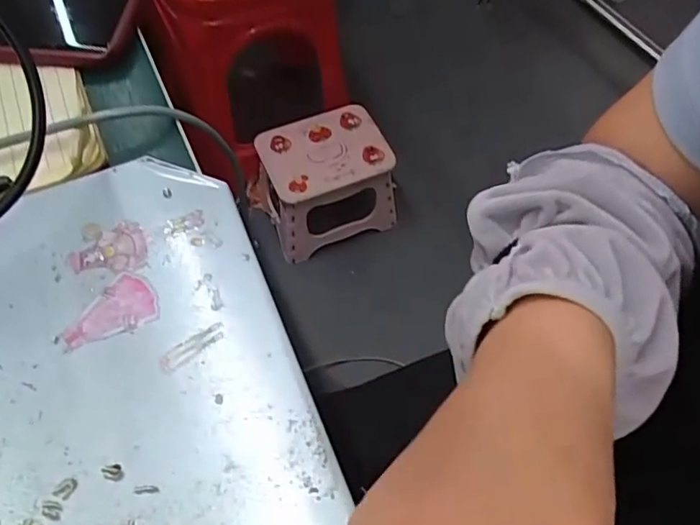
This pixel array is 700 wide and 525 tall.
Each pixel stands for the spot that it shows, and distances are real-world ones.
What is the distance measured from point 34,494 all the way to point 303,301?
98.3cm

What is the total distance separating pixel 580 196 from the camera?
24.9 cm

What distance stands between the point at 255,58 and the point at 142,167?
2.895 ft

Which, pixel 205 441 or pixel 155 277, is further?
pixel 155 277

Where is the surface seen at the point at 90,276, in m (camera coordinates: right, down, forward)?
(-0.125, 0.007, 0.277)

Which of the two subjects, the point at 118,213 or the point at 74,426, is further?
the point at 118,213

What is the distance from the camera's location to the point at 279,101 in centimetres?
131.1

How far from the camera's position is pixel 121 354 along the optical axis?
255 millimetres

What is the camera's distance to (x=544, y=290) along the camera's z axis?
0.665ft

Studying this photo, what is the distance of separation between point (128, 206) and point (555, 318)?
0.708ft

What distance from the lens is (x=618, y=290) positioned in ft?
0.672

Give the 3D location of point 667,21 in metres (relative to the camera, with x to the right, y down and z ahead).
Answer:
(0.663, -0.504, 1.198)

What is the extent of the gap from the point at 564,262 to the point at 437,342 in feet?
4.157

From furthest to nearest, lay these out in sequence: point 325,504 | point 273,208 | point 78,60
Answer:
point 273,208 > point 78,60 > point 325,504

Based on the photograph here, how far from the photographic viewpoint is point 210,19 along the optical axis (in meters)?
0.833

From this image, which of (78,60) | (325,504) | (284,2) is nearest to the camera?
(325,504)

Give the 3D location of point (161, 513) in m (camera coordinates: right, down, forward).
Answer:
(-0.073, 0.097, 0.222)

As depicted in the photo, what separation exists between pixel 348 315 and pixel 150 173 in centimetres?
100.6

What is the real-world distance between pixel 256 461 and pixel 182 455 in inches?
1.21

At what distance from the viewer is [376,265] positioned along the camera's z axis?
1.252m

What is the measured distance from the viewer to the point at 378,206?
1122 mm

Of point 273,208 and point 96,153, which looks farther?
point 273,208

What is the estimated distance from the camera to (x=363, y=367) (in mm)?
1024
